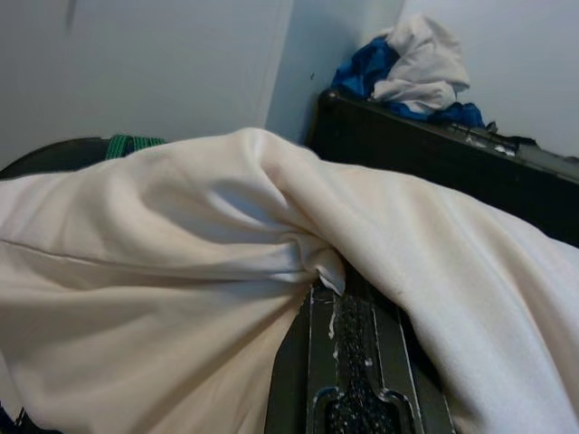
What's the range from the camera to point (398, 256)? In cm, please. Leave out the unit.
8.2
Which sits further from the lens, point (389, 59) or point (290, 175)?
point (389, 59)
Is point (194, 84) nearer to the point the photo was taken from than point (175, 163)?
No
